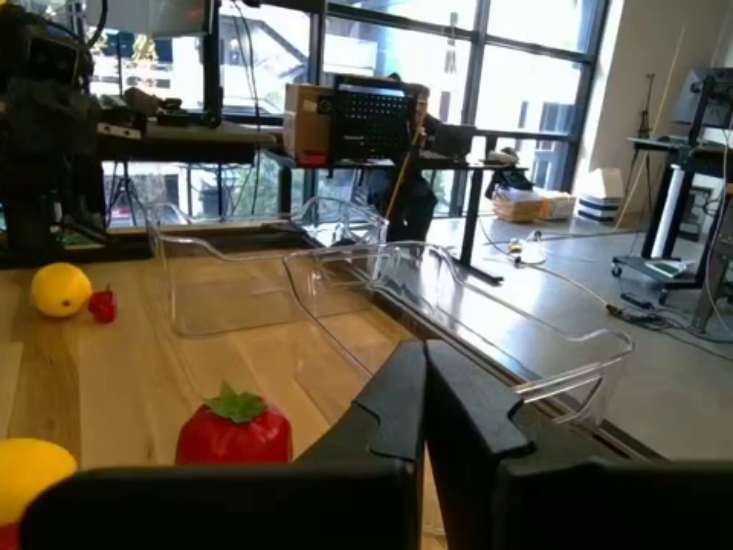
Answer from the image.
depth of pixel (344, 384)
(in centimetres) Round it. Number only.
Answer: 44
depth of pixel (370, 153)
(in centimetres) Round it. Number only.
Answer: 259
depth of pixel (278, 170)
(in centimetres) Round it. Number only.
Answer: 298
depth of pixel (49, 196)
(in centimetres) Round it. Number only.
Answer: 65
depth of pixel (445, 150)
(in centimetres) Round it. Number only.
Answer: 312
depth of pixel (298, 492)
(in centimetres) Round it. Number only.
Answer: 3
